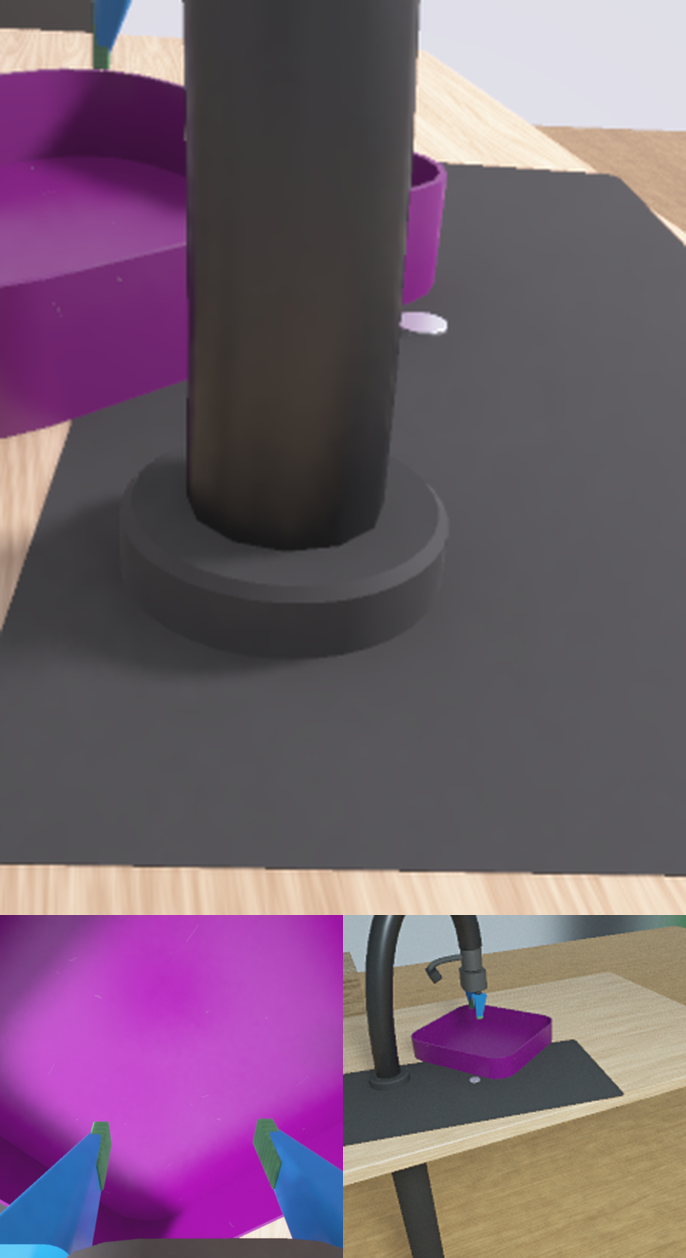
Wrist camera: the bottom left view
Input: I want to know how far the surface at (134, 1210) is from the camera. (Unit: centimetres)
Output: 29.0 centimetres
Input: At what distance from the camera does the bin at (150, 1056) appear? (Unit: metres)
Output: 0.205 metres
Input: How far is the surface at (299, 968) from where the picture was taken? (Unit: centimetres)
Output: 18.1 centimetres
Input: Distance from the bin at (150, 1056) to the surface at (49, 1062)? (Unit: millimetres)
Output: 73 millimetres
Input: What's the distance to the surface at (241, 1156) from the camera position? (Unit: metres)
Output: 0.259 metres
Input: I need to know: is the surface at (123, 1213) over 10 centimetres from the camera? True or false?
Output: True
